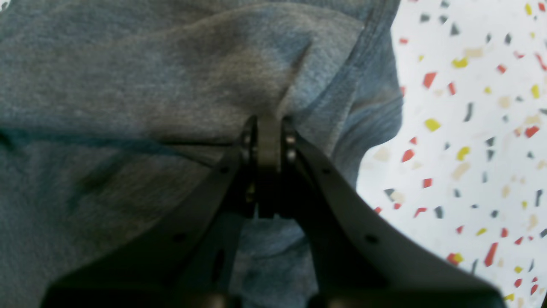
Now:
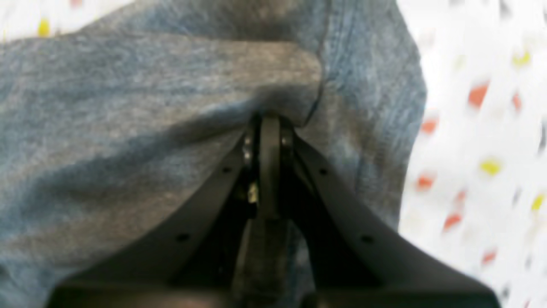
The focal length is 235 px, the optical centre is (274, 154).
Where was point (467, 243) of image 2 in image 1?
[412, 188]
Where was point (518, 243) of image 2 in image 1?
[441, 192]
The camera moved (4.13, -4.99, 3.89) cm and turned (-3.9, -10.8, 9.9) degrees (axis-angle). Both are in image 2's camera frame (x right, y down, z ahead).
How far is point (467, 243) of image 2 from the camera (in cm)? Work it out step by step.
Same point in image 1: (412, 188)
Lens distortion: small
With the camera's turn undone = (412, 188) rotated by (3.9, 10.8, -9.9) degrees = (482, 144)
Shift in y = 144 - 243 = -99 px
Pixels from centre = 144 - 154 = -10 px
Depth = (focal length * move down - pixels from centre * move ahead) / shift = (235 * (-4.99) - (-10) * 3.89) / (-99) = (-1172.65 - (-38.9)) / (-99) = -1133.75 / (-99) = 11.5 cm
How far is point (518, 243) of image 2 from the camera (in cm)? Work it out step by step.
Same point in image 1: (441, 192)
Lens distortion: too large to triangulate
Estimated depth ~ 11.1 cm
